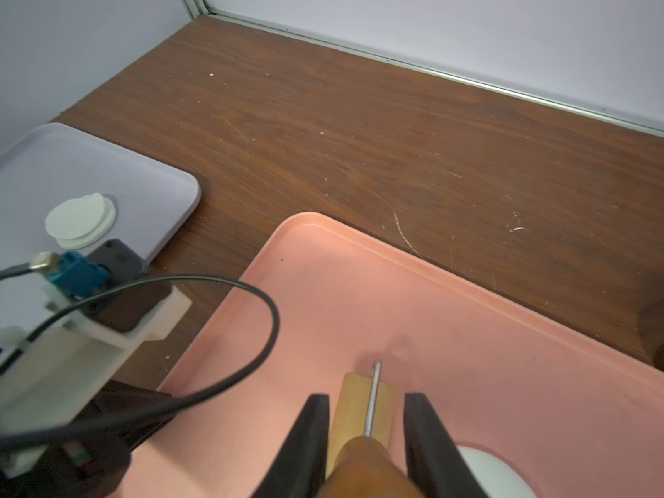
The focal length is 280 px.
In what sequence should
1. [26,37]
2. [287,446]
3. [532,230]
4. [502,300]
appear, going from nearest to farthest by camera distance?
[287,446] → [502,300] → [532,230] → [26,37]

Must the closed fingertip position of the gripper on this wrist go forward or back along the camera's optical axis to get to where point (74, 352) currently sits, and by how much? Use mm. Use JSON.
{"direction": "forward", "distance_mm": 51}

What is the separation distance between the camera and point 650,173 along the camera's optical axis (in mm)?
278

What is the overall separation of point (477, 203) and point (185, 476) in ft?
1.115

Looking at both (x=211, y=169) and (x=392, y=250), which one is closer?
(x=392, y=250)

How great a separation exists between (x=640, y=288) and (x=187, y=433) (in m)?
0.400

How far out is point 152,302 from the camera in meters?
0.159

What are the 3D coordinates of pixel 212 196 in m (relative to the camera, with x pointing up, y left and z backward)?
(0.056, 0.136, -0.335)

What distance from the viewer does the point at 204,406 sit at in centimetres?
23.2

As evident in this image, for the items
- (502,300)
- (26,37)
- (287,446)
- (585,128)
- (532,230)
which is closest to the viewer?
(287,446)

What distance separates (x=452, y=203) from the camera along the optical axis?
290 mm

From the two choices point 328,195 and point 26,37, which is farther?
point 26,37

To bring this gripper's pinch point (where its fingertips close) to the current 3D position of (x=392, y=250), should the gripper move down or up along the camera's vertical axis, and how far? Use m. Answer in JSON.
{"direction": "up", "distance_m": 0.051}

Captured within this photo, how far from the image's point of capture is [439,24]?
0.391 meters

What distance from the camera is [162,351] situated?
10.18 inches

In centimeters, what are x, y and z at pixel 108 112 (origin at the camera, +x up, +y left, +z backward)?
(18.3, 32.0, -43.4)

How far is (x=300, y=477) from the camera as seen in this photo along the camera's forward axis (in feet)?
0.219

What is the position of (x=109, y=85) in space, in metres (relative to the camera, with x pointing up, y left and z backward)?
(0.235, 0.342, -0.465)

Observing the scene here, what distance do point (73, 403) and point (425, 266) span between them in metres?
0.247

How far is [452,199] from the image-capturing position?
0.963 ft

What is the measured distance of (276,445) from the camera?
213mm

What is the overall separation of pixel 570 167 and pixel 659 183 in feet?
0.288

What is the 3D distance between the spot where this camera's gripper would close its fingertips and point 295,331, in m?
0.162

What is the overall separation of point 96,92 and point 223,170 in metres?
0.286

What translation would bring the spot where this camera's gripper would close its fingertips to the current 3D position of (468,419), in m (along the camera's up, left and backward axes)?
(-0.069, -0.095, -0.108)

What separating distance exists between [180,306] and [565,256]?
0.322m
